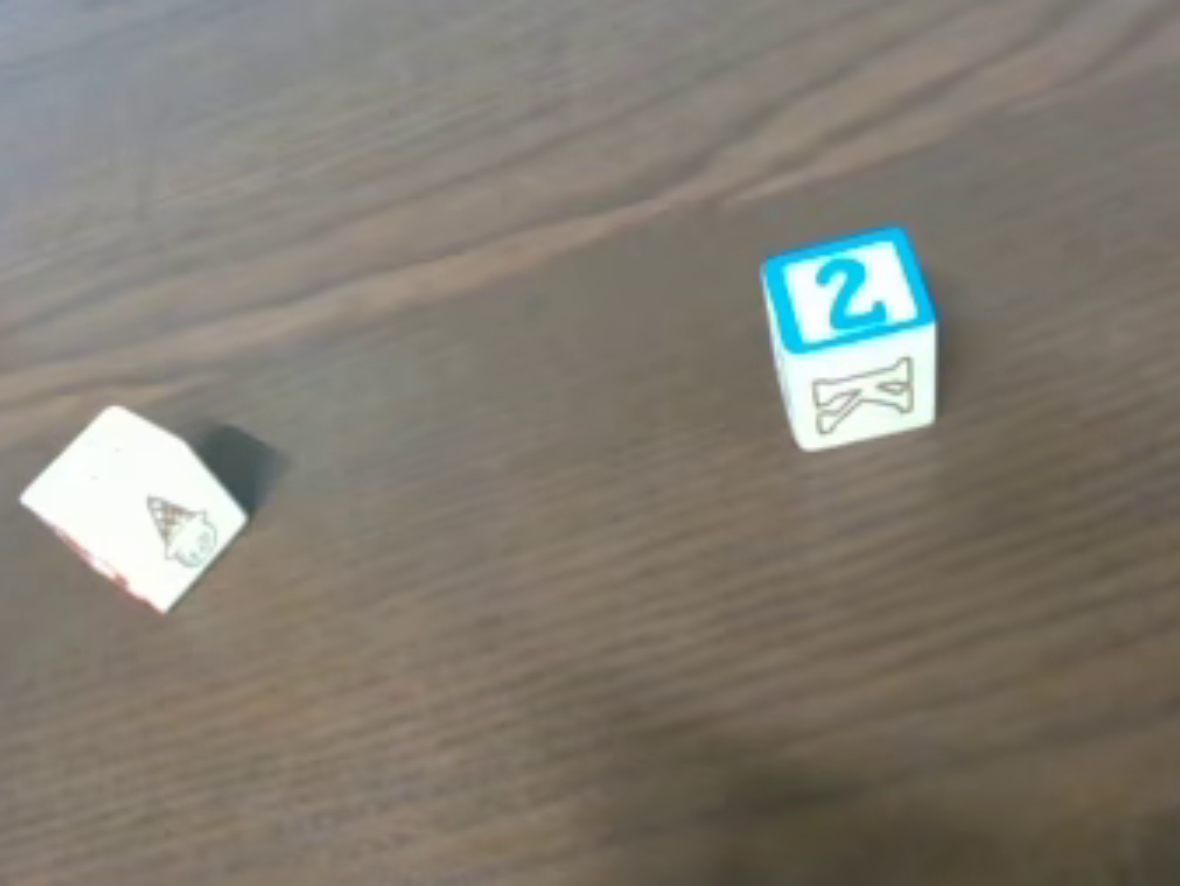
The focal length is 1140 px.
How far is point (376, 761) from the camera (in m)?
0.227
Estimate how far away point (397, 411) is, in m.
0.278
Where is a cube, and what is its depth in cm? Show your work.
Position in the image: (849, 302)
Edges: (833, 243), (876, 434)
Size in the image = √((876 − 833)² + (434 − 243)²) = 196 px
Actual size ≈ 4.0 cm
Distance = focal length × actual size / size in the image = 1140 × 4.0 / 196 = 23.3 cm
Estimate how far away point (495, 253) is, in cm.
30.2
